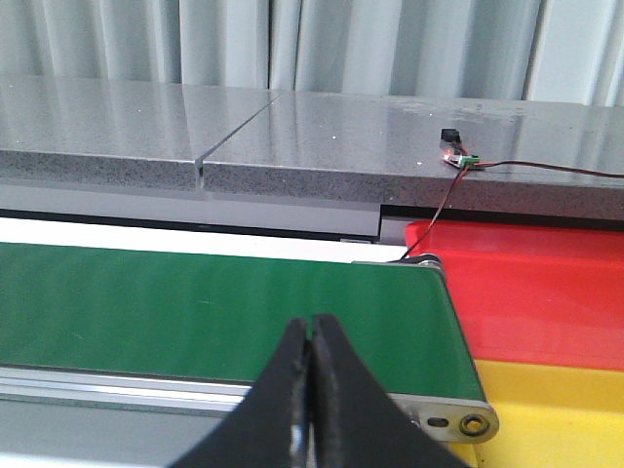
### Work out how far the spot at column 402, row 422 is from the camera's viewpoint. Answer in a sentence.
It's about 7.1 centimetres away.

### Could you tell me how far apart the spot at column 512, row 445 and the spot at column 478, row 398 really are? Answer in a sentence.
It's about 8.6 centimetres.

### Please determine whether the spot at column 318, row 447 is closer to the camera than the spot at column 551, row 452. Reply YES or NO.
YES.

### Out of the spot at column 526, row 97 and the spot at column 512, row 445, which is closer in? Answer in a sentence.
The spot at column 512, row 445 sits closer.

